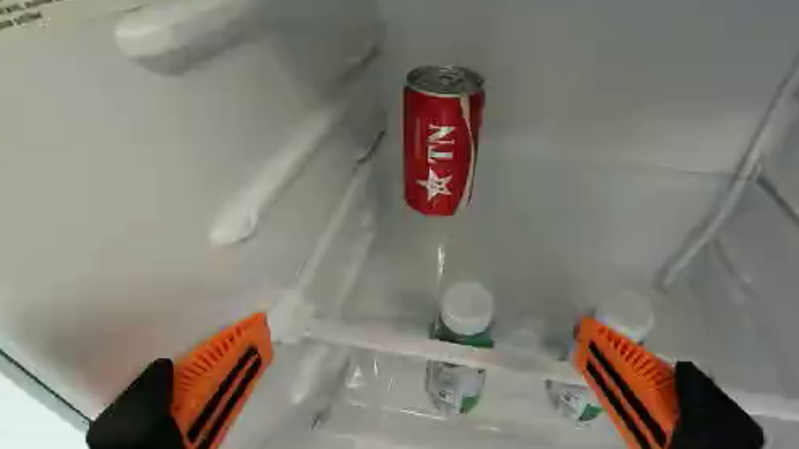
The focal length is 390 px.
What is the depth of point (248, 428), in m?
0.24
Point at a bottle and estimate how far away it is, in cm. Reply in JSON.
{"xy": [454, 384], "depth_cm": 33.7}
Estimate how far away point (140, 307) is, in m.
0.14
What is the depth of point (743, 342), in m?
0.37
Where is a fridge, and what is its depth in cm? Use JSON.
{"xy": [162, 34], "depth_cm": 12.9}
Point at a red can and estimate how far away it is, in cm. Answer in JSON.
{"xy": [443, 96], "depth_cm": 25.0}
